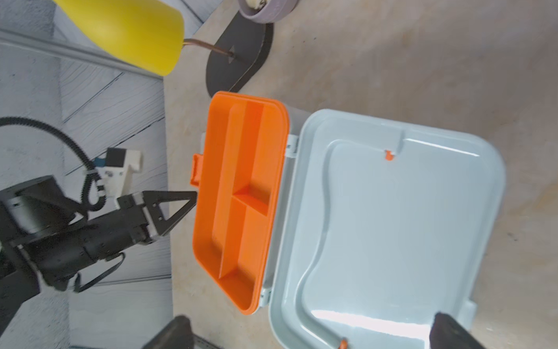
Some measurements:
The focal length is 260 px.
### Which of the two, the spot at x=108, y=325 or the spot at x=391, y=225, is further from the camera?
spot at x=108, y=325

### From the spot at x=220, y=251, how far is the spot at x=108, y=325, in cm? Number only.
61.2

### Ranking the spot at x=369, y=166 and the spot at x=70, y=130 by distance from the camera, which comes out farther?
spot at x=70, y=130

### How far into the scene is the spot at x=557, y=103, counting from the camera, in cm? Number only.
18.2

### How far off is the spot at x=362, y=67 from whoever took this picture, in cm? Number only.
32.2

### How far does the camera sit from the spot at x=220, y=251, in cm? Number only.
36.7

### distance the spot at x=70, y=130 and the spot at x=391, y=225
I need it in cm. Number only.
88.1

